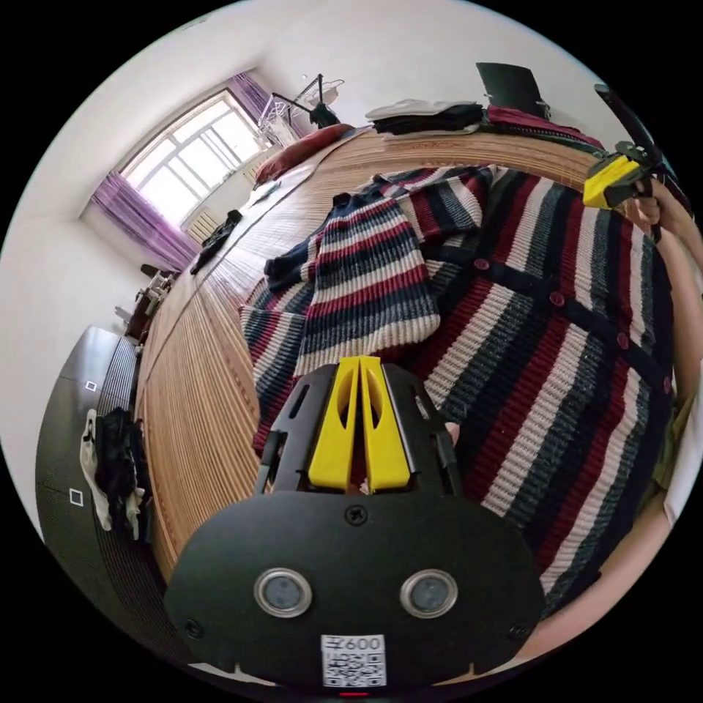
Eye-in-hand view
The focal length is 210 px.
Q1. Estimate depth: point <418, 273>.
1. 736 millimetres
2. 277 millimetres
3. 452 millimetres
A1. 2

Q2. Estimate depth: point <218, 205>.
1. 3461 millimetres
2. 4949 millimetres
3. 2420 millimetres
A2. 1

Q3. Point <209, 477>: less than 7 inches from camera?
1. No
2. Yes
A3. 1

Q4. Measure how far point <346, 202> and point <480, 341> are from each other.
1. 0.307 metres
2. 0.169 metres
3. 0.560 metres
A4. 3

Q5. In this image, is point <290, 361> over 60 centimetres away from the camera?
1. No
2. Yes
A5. 1

